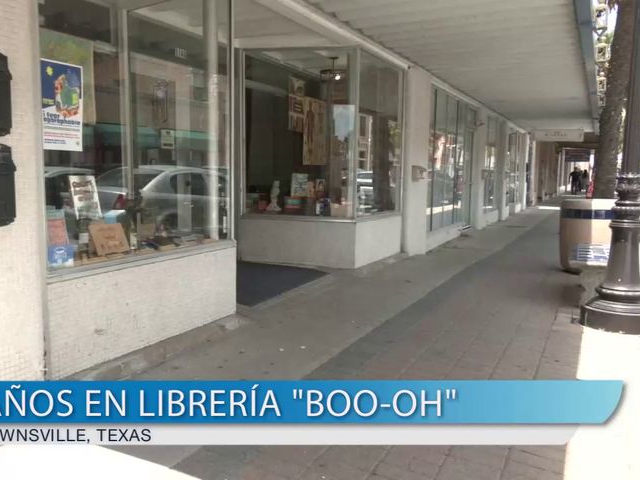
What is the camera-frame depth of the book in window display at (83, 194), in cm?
453.9
